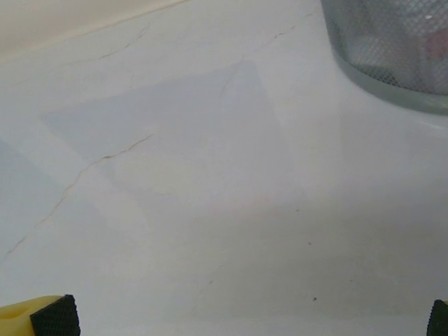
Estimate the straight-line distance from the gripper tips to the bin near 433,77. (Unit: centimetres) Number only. 17.3
